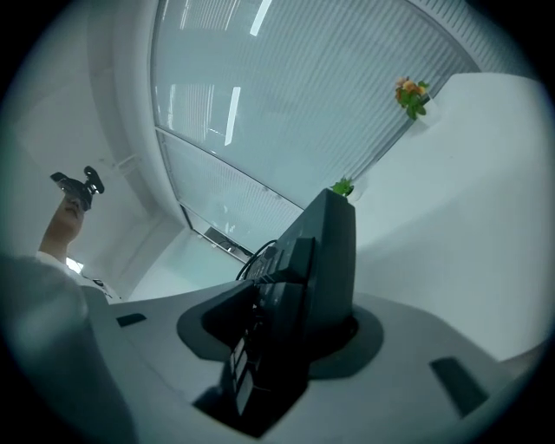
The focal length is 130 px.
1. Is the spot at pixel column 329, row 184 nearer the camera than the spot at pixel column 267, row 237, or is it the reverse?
spot at pixel column 329, row 184
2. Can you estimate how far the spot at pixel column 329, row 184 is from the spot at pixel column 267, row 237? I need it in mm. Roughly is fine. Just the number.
608
